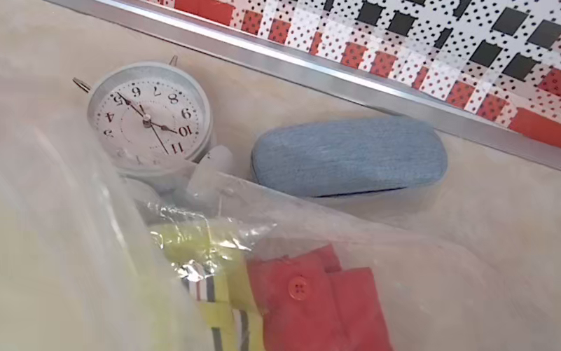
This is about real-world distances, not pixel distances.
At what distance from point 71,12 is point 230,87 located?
0.197 metres

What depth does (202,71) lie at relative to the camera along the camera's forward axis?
1.625ft

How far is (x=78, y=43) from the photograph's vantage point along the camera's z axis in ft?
1.545

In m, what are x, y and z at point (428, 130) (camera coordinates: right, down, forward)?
(0.128, -0.036, 0.480)

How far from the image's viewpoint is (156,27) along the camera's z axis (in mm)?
521

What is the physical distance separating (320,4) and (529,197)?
258 mm

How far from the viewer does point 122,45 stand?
1.593 ft

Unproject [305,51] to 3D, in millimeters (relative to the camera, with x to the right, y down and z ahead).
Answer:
(20, -121, 531)

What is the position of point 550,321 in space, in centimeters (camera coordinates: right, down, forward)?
(20.6, 11.1, 42.4)

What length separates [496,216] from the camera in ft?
1.551

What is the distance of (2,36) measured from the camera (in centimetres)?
45.1

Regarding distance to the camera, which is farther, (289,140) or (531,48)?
(531,48)

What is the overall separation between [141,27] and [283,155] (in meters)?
0.224

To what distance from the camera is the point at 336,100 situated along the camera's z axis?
1.667 ft

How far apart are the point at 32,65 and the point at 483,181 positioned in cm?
44.7

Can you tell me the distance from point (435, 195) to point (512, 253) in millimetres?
75

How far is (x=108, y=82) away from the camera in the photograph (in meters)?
0.382

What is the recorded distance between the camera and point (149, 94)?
1.284 ft

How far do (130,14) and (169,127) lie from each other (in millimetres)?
216
